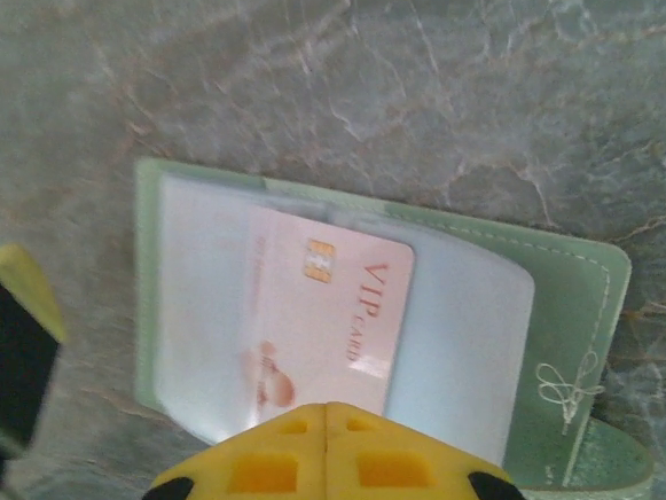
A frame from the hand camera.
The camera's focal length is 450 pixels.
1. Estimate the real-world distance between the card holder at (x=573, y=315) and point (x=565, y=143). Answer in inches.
1.6 inches
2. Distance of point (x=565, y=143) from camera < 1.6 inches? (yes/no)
no
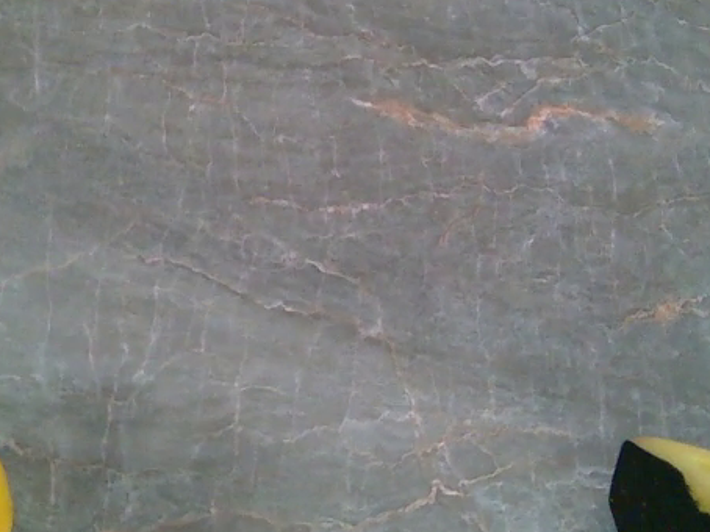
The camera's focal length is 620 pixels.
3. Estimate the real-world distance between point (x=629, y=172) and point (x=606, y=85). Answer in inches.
2.0 inches
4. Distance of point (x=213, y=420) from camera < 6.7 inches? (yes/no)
no
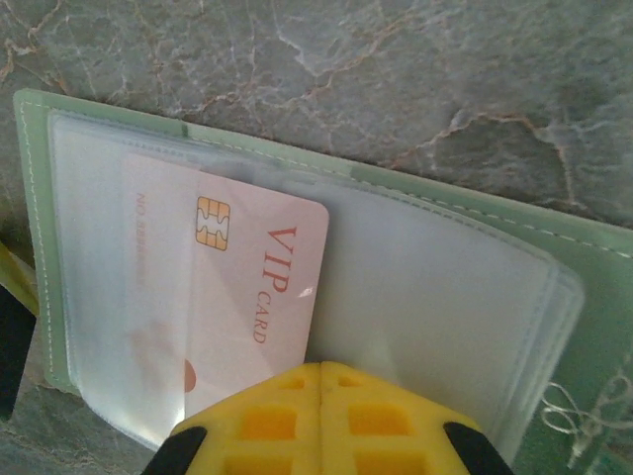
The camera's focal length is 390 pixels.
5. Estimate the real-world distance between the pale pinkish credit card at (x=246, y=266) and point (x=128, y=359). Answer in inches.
2.4 inches
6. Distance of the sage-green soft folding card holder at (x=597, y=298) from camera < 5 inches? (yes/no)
yes
